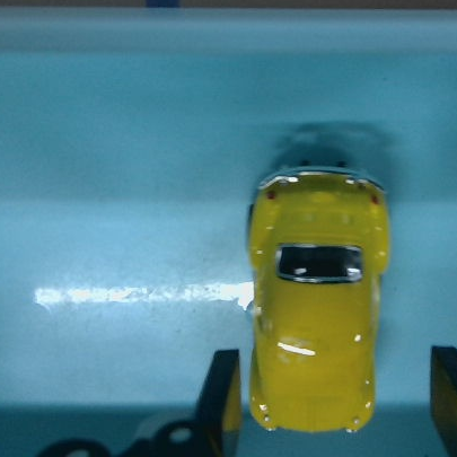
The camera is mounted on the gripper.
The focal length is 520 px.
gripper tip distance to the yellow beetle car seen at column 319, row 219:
0.050 m.
